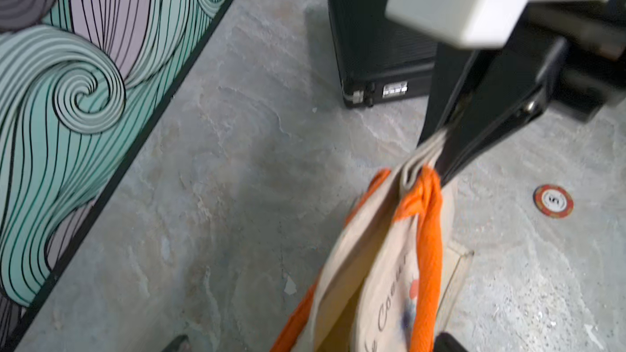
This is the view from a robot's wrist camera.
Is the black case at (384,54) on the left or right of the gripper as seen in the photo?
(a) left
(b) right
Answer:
b
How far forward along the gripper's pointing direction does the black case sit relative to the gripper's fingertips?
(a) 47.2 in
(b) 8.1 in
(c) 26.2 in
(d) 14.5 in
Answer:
d
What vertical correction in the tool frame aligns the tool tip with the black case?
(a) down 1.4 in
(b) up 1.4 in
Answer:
b
